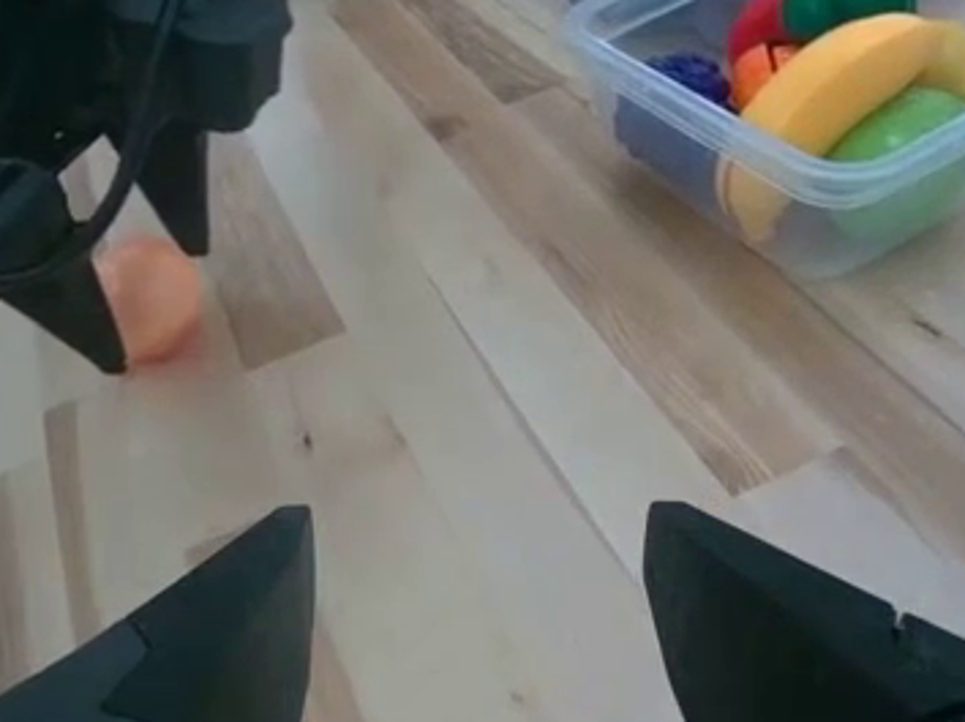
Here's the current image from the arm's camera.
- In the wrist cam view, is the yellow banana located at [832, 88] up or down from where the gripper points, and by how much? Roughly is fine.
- Up by 4 cm
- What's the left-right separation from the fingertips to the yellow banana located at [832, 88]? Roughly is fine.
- Right by 15 cm
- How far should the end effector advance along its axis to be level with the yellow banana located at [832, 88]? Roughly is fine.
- 24 cm
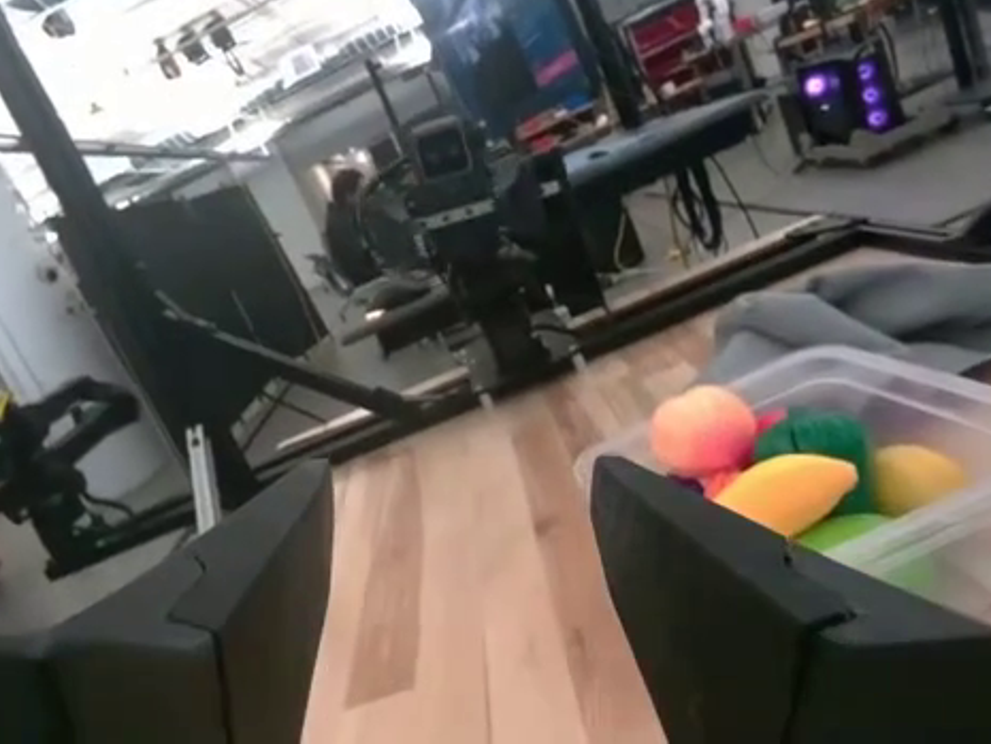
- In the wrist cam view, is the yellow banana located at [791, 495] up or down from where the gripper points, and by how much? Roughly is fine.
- Down by 10 cm
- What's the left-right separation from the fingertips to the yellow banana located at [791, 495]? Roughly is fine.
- Right by 16 cm
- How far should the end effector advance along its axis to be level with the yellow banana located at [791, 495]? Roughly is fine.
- 16 cm
